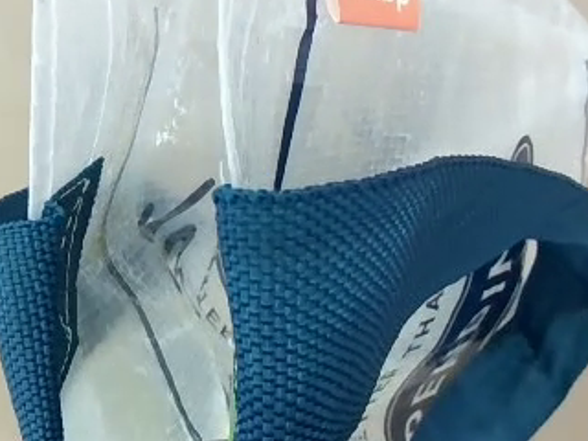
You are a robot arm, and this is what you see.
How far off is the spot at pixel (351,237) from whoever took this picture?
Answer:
Looks like 9 cm.
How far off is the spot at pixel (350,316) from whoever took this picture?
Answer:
Looks like 9 cm.
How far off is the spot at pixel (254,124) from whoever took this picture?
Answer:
Looks like 9 cm.
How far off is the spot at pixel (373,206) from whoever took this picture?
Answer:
Looks like 9 cm.
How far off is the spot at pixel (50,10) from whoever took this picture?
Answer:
Looks like 10 cm.
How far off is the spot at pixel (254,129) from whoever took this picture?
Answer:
Looks like 9 cm.
